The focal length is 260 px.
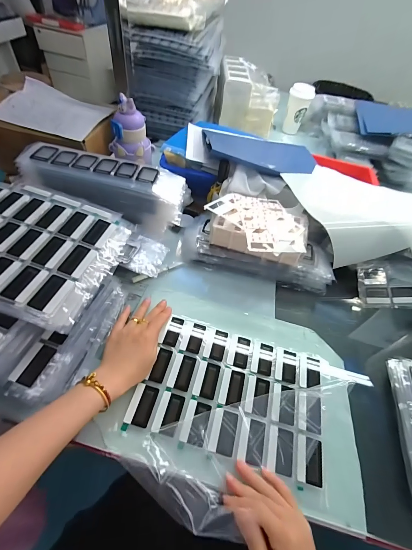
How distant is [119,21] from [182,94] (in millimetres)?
221

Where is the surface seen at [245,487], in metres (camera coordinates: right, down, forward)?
(0.049, 0.265, 0.319)

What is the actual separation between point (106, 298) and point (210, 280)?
0.20 meters

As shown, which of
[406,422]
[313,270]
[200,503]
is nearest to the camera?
[200,503]

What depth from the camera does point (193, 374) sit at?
1.331 ft

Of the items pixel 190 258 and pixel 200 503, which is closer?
pixel 200 503

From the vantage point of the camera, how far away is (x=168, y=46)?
0.70 meters

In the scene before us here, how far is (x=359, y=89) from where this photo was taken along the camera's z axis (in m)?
2.15

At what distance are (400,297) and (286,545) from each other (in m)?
0.53

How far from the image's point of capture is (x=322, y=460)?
35.7cm

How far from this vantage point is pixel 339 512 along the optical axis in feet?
1.08

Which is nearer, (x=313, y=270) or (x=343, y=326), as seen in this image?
(x=313, y=270)

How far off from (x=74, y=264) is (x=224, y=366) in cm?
28.3

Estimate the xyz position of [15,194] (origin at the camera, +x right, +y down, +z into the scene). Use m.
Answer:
(-0.332, -0.140, 0.445)

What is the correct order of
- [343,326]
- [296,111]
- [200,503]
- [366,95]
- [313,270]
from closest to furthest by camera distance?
[200,503], [313,270], [296,111], [343,326], [366,95]

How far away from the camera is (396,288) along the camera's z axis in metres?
0.58

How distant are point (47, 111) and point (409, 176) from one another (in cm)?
113.0

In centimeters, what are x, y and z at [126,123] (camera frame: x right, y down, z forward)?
(-17.6, -33.4, 56.4)

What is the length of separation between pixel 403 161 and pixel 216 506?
944mm

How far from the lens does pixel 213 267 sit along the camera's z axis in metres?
0.54

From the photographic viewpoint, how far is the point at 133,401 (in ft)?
1.21

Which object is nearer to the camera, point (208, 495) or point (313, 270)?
point (208, 495)

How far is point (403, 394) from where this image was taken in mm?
400
